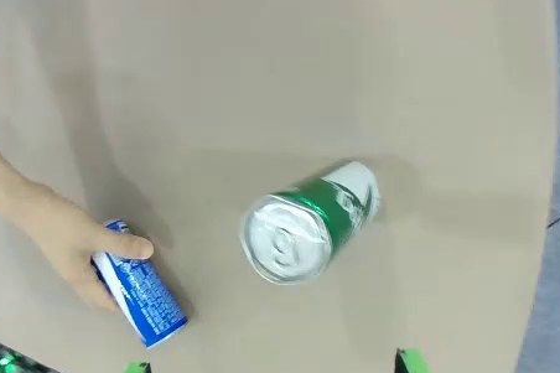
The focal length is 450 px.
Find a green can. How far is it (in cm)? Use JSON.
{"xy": [309, 222], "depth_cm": 23.3}
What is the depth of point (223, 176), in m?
0.405
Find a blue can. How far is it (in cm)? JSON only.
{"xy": [141, 296], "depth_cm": 44.5}
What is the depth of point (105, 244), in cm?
42.1
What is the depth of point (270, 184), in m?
0.382
